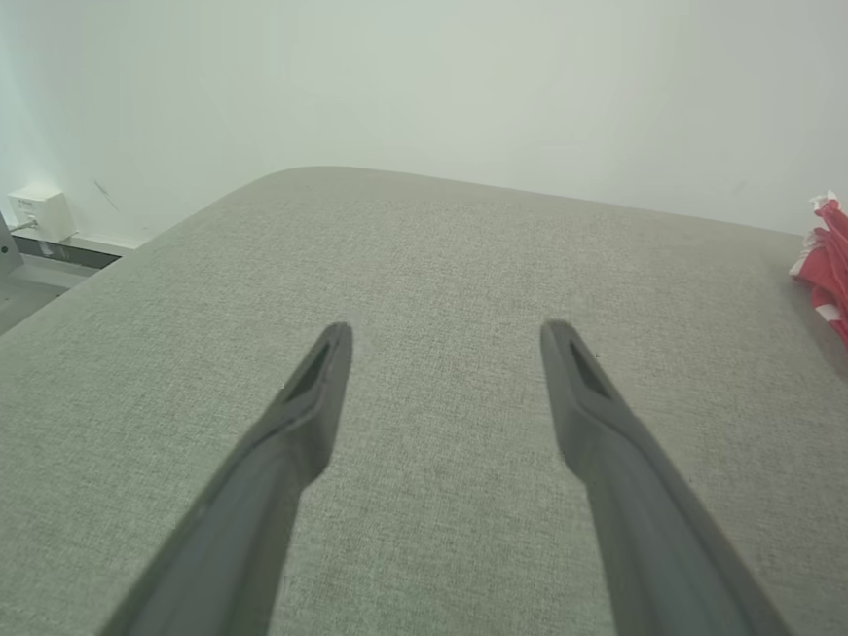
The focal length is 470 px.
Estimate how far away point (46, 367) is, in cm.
26.4
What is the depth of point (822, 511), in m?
0.206
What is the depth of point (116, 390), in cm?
25.0
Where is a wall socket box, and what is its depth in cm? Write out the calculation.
Pixel: (39, 204)
Edge pixels: (32, 186), (50, 240)
Size in the image = sqrt((50 - 32)**2 + (240 - 186)**2) = 57 px
True size ~ 10.7 cm
Depth = focal length * true size / size in the image = 470 * 10.7 / 57 = 88.2 cm
